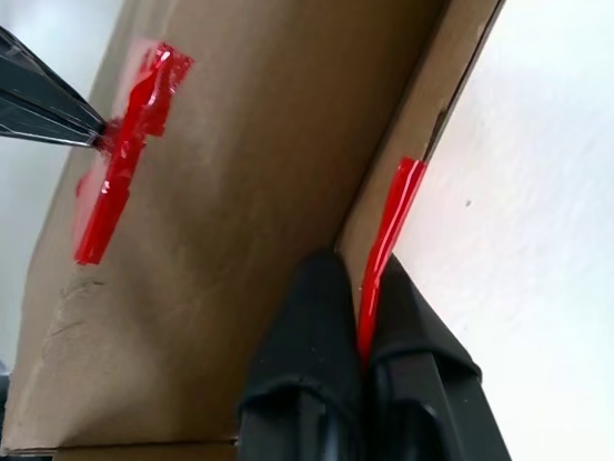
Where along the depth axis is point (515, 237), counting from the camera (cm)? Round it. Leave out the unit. 17
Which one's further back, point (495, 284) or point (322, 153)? point (495, 284)
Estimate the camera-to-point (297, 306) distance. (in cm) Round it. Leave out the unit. 7
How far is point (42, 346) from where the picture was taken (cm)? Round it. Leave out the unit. 9
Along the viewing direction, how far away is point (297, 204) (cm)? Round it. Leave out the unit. 9
